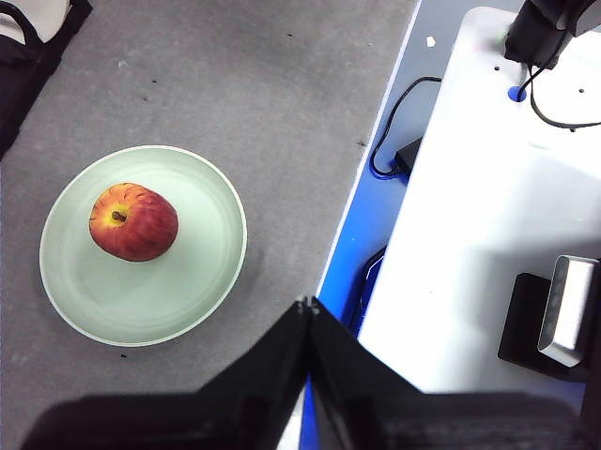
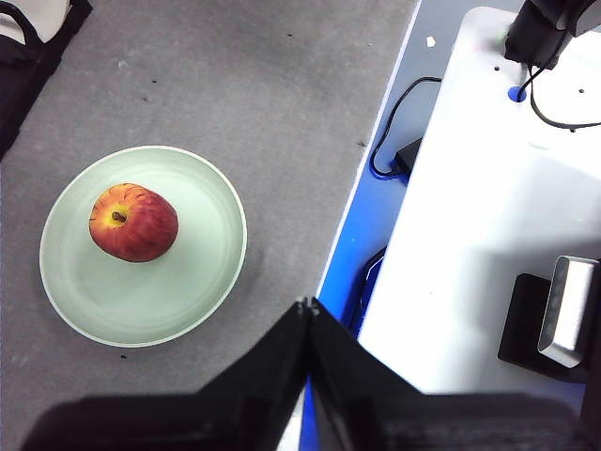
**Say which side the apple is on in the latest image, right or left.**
left

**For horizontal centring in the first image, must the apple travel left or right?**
right

